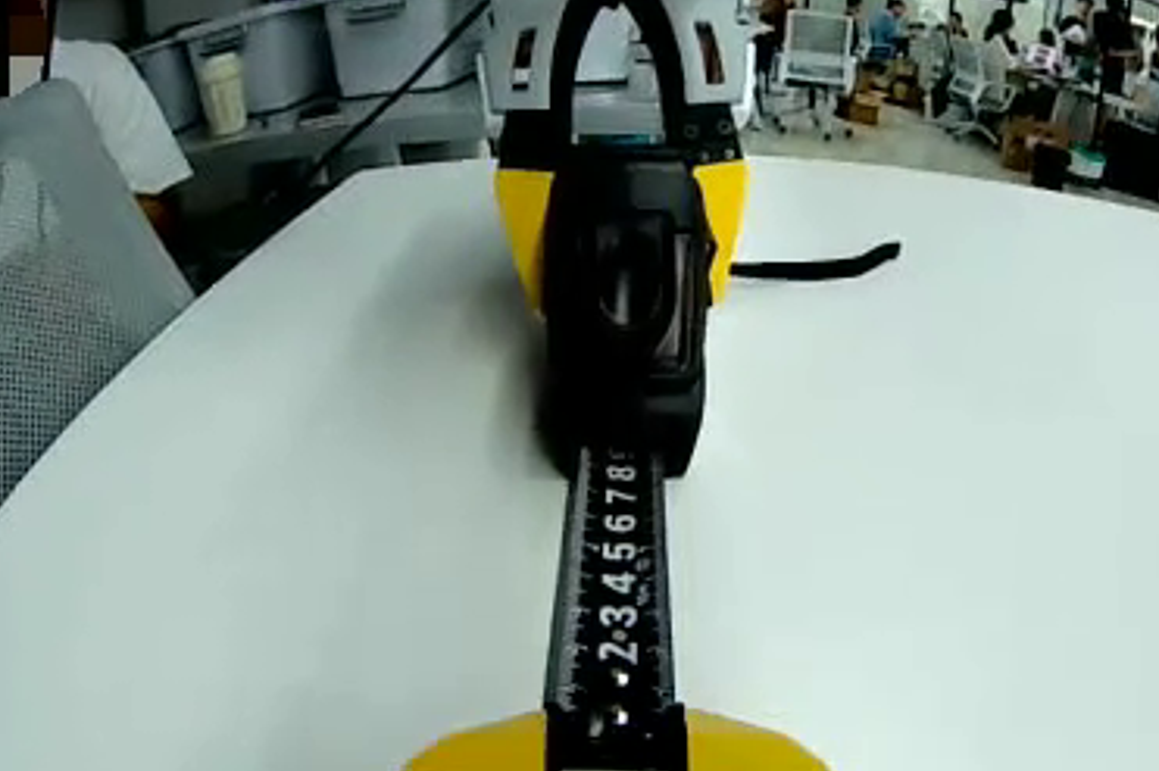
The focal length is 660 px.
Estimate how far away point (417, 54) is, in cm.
108.8
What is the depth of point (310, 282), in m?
0.318
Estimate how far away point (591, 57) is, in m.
1.068
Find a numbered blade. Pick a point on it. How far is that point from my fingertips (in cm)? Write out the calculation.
Where the fingertips would meet: at (642, 706), depth ≈ 12.5 cm
Numbered blade: at (607, 694), depth ≈ 12.3 cm
Ahead = object depth − fingertip depth = 12.3 − 12.5 = -0.2 cm
Right of the fingertips ≈ -0.7 cm
Down from the fingertips ≈ -0.4 cm
Distance = √(ahead² + right² + down²) = √((-0.2)² + (-0.7)² + (-0.4)²) = 0.8 cm
